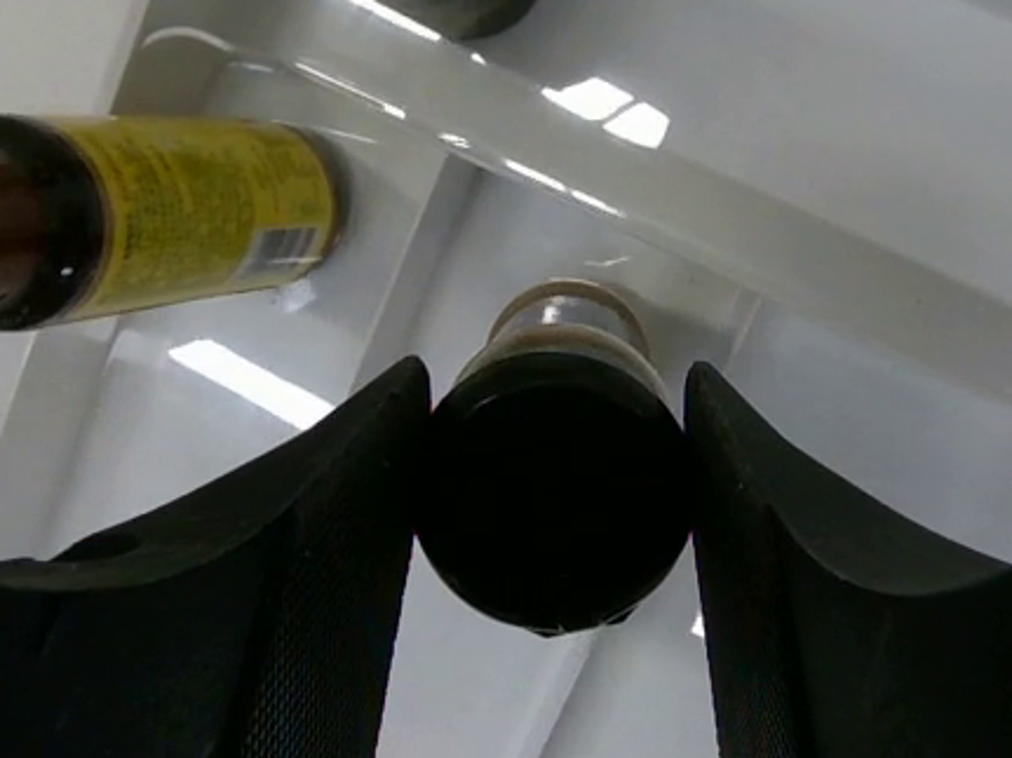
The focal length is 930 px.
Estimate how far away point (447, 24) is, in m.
0.220
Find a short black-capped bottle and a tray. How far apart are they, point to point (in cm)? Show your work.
Short black-capped bottle: pixel (552, 517), depth ≈ 12.4 cm
Tray: pixel (947, 177), depth ≈ 23.3 cm
Gap in the image plane ≈ 11.0 cm
Depth gap = 23.3 - 12.4 = 10.9 cm
Total distance = √(gap in the image plane² + depth gap²) = √(11.0² + 10.9²) = 15.5 cm
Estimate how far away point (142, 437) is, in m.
0.267
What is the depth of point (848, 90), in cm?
23.4
